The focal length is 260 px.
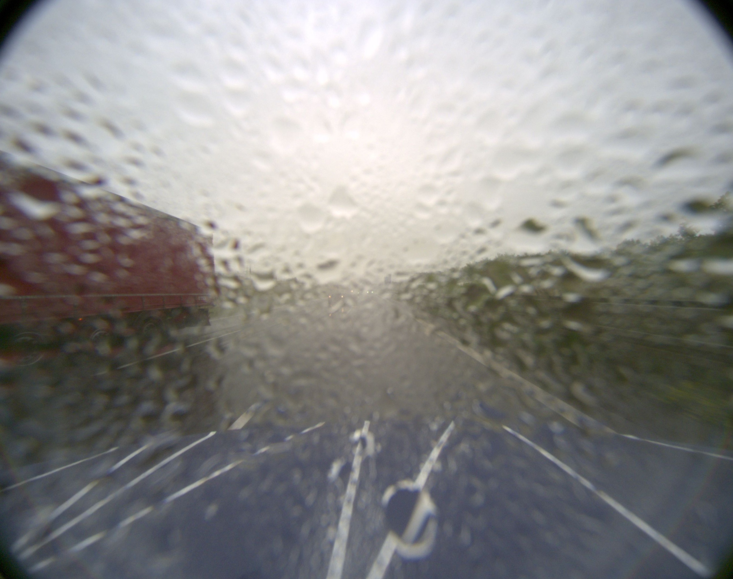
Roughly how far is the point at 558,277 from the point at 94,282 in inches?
2541

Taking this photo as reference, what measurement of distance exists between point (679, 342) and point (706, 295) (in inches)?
1044

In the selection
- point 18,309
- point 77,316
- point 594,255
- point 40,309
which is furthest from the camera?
point 594,255

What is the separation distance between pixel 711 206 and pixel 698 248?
4077 centimetres

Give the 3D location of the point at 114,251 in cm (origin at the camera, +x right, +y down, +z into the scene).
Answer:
(-611, -98, 619)

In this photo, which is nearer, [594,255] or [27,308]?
[27,308]

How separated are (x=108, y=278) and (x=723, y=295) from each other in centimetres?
3707

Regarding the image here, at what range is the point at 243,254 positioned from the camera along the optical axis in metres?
12.7

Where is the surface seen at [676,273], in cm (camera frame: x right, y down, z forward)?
(3600, -219, 3009)

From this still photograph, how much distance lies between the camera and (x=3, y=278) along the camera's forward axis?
431cm

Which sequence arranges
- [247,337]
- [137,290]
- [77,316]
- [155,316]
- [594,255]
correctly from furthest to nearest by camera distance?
1. [594,255]
2. [247,337]
3. [155,316]
4. [137,290]
5. [77,316]

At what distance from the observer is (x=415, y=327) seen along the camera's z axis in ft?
35.4

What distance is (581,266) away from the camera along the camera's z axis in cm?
5118

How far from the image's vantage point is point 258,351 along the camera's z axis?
7227mm

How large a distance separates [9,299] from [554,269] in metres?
68.3

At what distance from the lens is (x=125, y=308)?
21.1ft

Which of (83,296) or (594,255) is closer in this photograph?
(83,296)

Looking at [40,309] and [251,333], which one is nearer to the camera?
[40,309]

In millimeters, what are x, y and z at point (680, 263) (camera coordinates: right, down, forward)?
(39433, -3603, 32434)

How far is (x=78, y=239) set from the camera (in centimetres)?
543

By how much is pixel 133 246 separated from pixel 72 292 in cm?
183

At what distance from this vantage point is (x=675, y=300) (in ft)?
76.2

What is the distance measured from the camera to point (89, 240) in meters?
5.66
